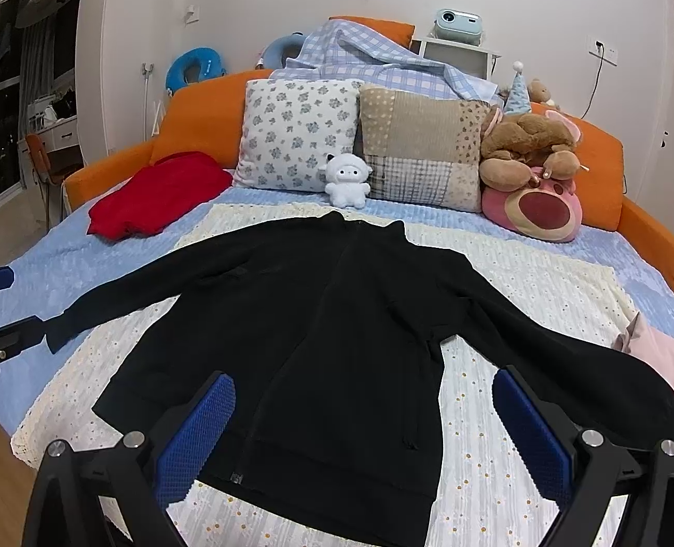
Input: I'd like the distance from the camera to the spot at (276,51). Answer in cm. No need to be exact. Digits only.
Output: 112
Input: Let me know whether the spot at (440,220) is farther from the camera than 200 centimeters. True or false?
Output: false
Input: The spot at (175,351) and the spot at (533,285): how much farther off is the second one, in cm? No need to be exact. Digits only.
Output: 15
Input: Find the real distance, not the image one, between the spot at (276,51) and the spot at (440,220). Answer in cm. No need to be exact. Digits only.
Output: 101
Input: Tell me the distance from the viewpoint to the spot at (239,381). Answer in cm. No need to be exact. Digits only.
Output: 39
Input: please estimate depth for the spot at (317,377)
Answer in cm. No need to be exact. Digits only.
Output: 39
